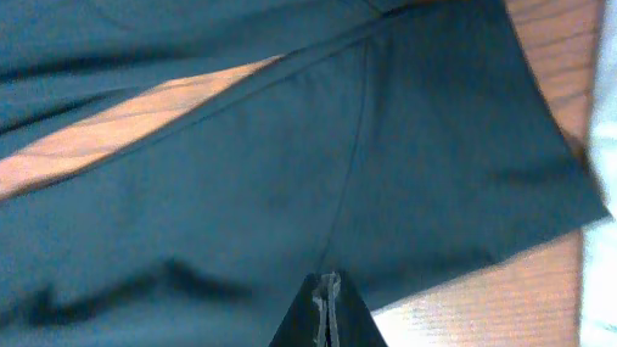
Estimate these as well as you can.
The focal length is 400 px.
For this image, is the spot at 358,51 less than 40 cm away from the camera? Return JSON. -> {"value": true}
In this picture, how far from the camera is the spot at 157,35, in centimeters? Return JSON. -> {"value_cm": 21.2}
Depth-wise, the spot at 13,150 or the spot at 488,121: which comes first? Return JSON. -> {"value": "spot at 488,121"}
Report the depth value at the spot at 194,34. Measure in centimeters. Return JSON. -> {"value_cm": 20.8}
